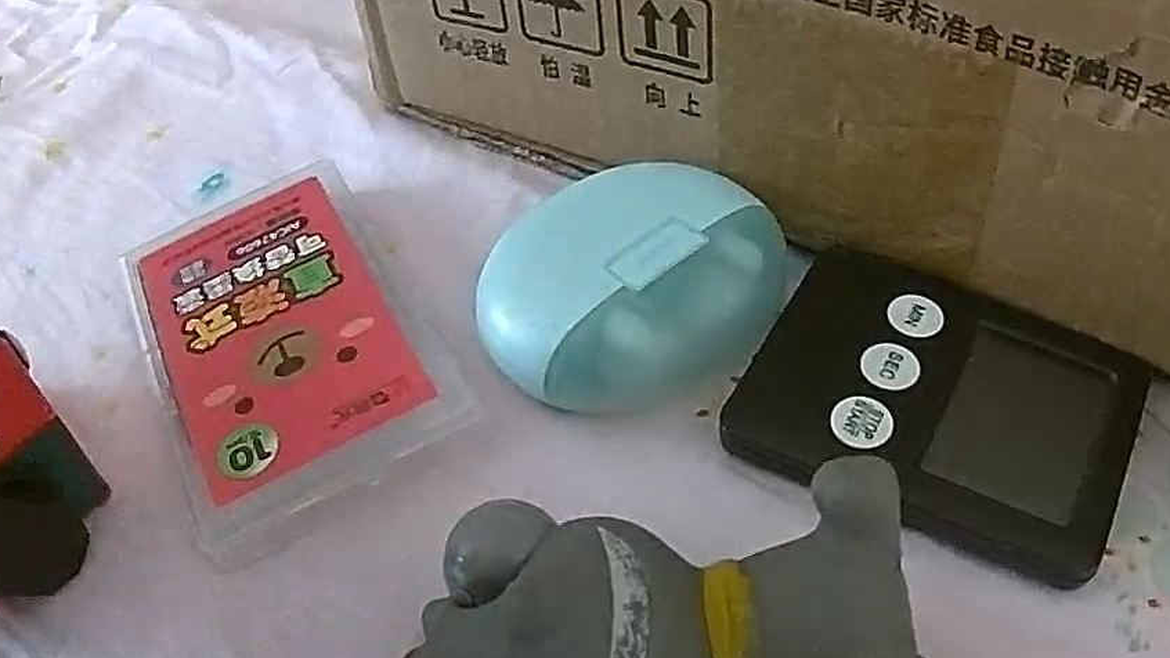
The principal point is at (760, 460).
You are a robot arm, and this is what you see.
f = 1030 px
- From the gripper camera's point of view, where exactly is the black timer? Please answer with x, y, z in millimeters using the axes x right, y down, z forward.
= [45, -7, 175]
